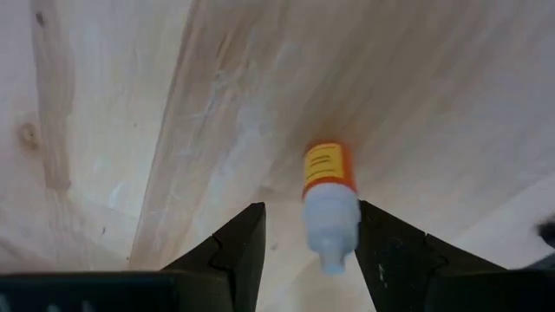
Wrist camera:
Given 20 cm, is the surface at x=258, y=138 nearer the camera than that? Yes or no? yes
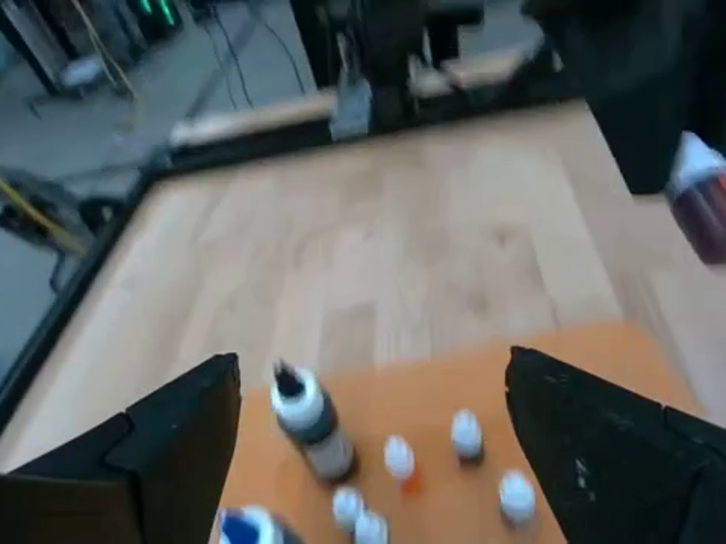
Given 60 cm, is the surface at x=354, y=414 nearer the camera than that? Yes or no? yes
